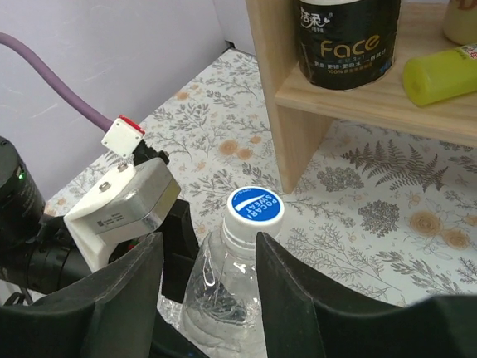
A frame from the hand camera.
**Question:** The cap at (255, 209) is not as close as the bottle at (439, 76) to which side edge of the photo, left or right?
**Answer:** right

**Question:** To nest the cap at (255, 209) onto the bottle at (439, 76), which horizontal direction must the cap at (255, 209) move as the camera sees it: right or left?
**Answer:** right

